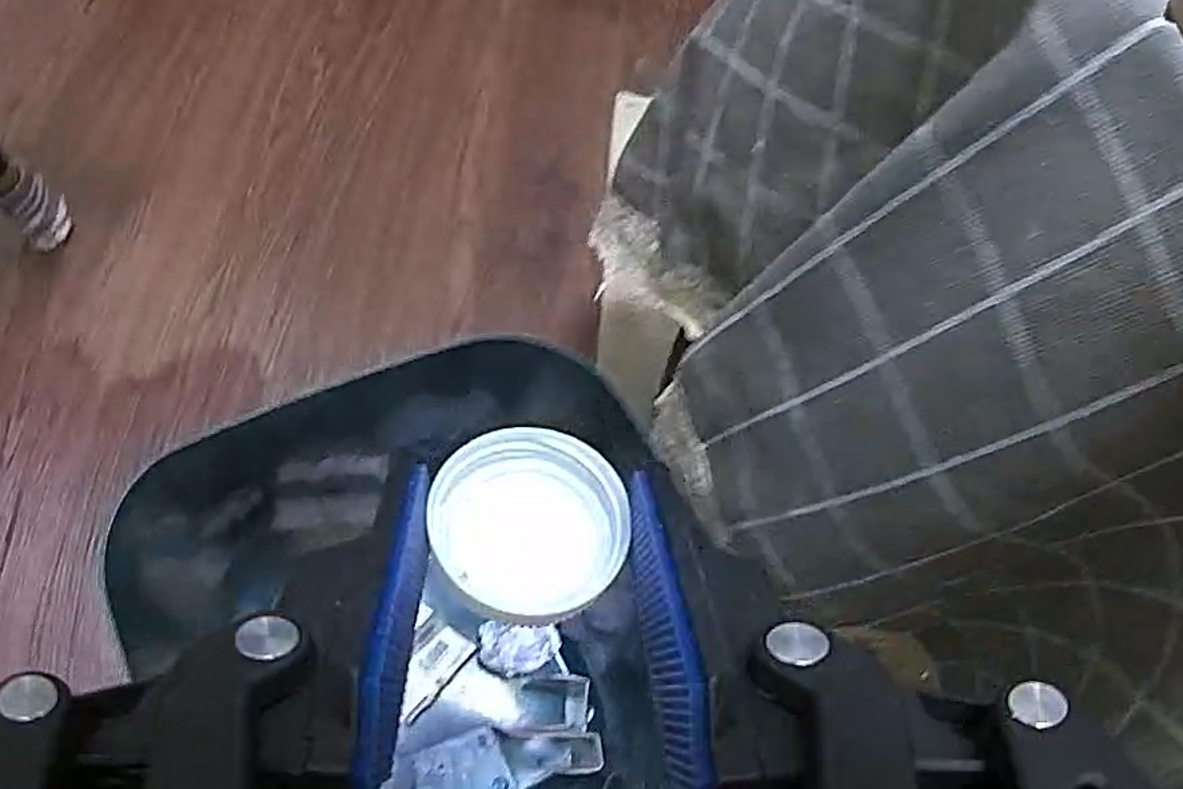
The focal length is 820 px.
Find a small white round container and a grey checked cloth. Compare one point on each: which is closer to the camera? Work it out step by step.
Small white round container: pixel (530, 515), depth ≈ 12.0 cm
Grey checked cloth: pixel (1027, 383), depth ≈ 16.3 cm
Depths: 12.0 < 16.3
Closer: small white round container
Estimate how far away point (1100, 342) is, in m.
0.145
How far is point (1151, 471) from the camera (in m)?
0.147
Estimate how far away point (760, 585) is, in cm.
9.1
